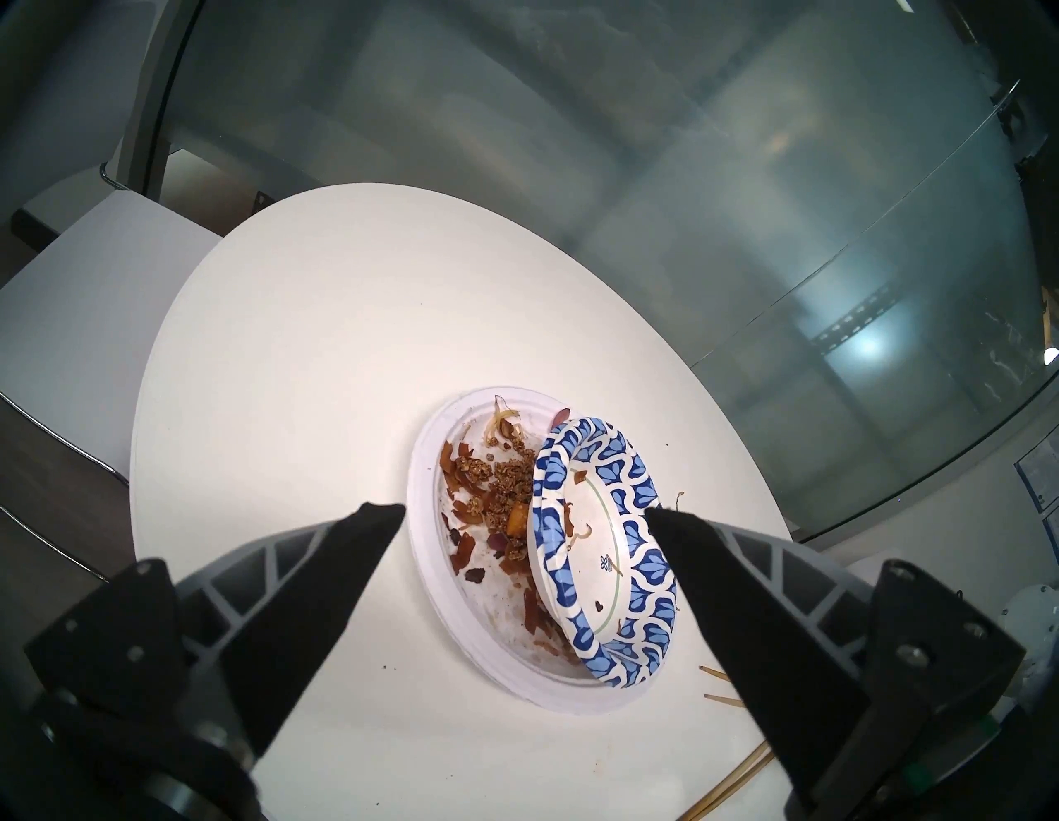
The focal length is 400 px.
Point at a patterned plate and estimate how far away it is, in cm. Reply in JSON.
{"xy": [602, 548], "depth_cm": 32.7}
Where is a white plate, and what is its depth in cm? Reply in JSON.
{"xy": [423, 515], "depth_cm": 23.7}
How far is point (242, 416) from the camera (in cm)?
21.9
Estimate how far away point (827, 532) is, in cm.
167.3
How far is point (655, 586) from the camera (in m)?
0.317
